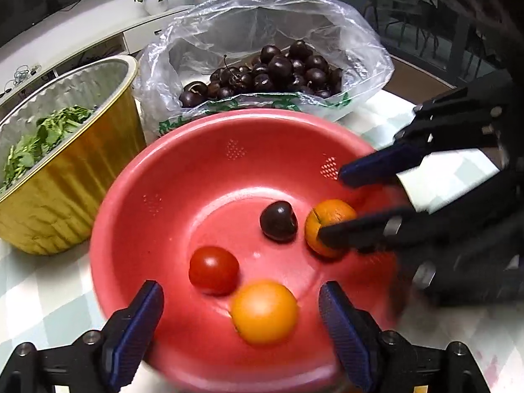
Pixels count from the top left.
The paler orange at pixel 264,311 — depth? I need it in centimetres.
12.9

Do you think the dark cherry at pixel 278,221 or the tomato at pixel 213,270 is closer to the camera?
tomato

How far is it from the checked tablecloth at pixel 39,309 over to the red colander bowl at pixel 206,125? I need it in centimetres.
22.4

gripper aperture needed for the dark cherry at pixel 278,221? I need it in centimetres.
2.6

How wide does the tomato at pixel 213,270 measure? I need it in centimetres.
3.3

